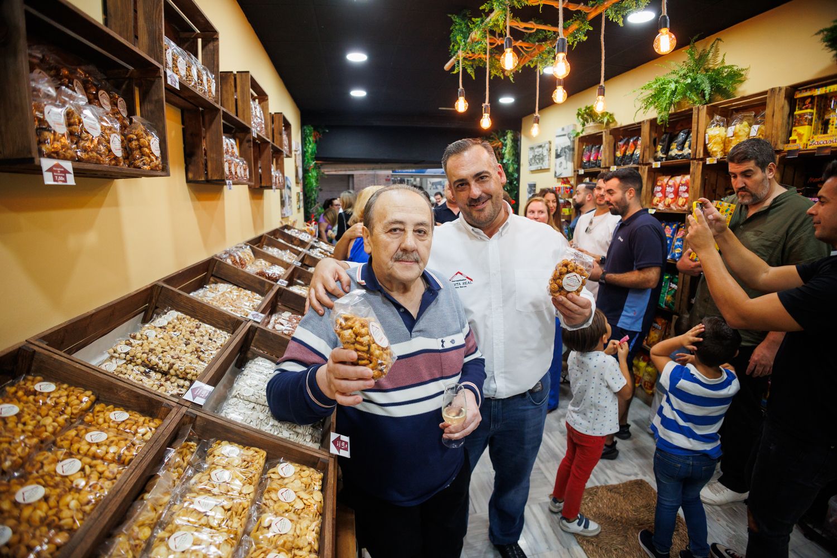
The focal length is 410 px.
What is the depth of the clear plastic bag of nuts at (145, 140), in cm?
147.4
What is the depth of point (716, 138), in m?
3.398
